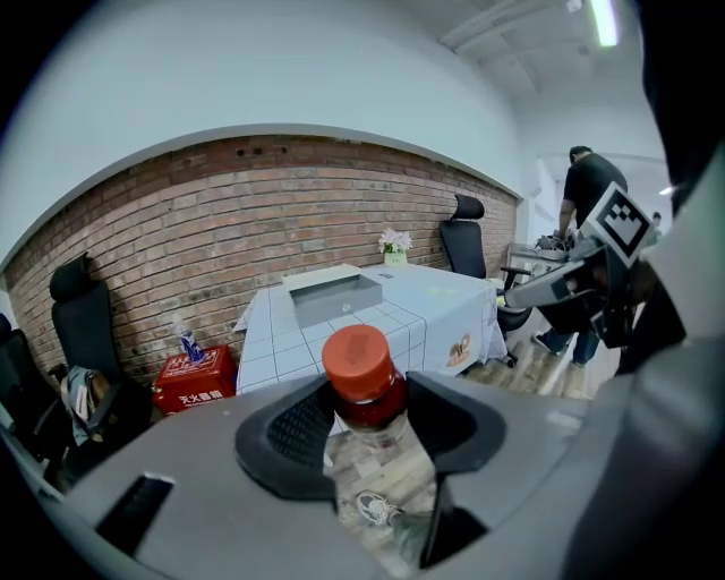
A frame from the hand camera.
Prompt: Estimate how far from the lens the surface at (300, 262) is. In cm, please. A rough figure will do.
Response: 79

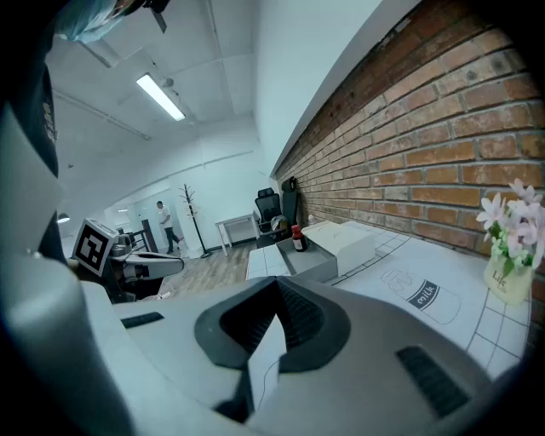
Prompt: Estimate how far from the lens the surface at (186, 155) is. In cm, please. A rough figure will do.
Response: 264

